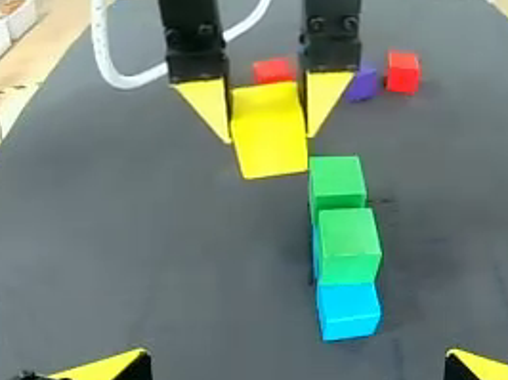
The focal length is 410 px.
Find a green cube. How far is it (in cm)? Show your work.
Pixel: (348, 258)
Edges: (349, 209), (349, 283)
Size in the image = 283 − 209 = 74 px
Physical size ≈ 3.9 cm
Depth = focal length × physical size ÷ size in the image = 410 × 3.9 ÷ 74 = 21.6 cm
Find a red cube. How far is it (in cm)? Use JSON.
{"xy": [403, 65], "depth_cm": 37.2}
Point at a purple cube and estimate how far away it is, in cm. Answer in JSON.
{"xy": [365, 84], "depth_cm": 36.7}
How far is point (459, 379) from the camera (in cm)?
9.4
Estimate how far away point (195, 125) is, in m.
0.352
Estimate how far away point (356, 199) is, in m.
0.226
